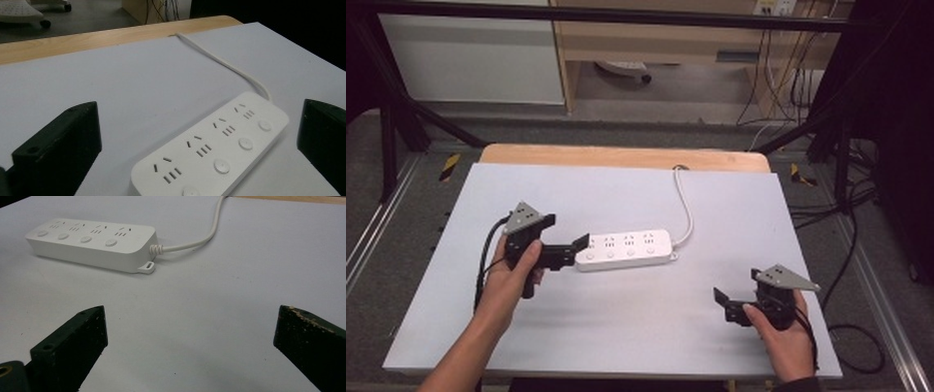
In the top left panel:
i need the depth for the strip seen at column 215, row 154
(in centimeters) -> 21.4
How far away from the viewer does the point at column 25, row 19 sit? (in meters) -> 1.461
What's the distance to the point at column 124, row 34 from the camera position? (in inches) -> 17.7
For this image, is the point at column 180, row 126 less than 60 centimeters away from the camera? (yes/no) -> Yes
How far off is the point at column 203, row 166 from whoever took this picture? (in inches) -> 8.0
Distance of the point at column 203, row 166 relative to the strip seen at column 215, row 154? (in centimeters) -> 2.0
